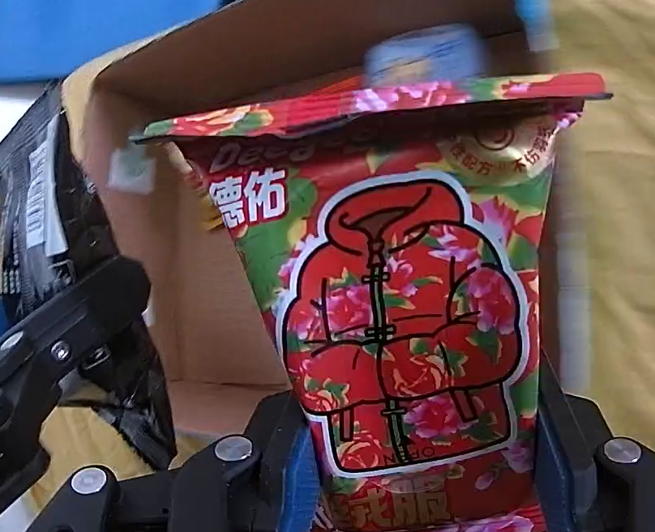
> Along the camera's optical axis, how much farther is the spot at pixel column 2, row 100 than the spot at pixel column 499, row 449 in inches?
19.4 inches.
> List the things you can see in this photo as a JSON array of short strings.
["red floral packet", "cardboard box", "black plastic package with a white label", "black gripper fingers", "yellow cloth", "blue object at the top left"]
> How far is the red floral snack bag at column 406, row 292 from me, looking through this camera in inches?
3.4 inches.
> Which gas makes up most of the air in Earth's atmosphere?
Nitrogen
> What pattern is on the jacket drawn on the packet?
The jacket is red with a pattern of pink flowers and green leaves.
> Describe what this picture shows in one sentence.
A black gripper holds a red floral packet with a cartoon jacket on it, in front of an open cardboard box on a yellow surface.
